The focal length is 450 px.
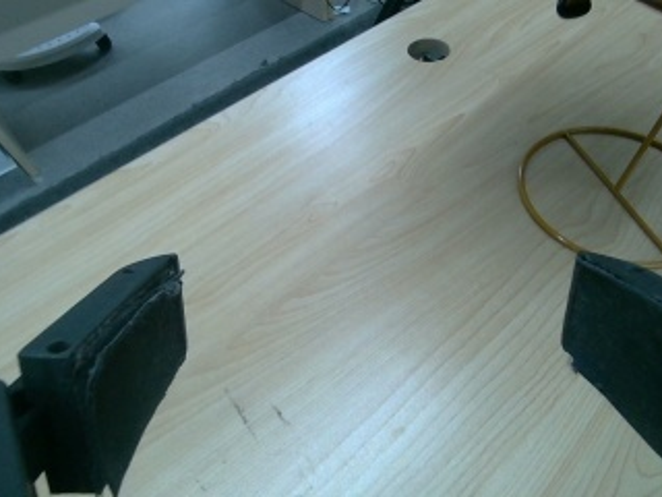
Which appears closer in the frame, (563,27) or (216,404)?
(216,404)

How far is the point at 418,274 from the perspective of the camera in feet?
1.12

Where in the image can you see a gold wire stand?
(621, 195)

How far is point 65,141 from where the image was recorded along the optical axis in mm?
1414

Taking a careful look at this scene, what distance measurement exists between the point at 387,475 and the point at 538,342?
5.26 inches

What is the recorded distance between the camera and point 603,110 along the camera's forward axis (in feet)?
1.41

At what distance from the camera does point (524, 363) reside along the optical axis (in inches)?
11.68

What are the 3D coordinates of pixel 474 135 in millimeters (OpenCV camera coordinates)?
(135, -106, 423)

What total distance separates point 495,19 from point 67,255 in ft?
1.73

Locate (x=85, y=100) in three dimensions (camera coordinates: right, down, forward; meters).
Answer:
(-0.843, -0.509, 1.524)

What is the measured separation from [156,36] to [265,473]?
72.61 inches

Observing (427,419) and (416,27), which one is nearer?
(427,419)

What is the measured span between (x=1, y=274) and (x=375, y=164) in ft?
1.11

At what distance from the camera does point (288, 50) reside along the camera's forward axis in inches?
62.31

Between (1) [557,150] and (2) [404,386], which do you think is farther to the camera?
(1) [557,150]

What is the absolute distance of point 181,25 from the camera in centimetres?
174.5

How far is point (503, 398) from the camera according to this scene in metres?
0.28

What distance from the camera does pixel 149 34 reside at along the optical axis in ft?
5.68
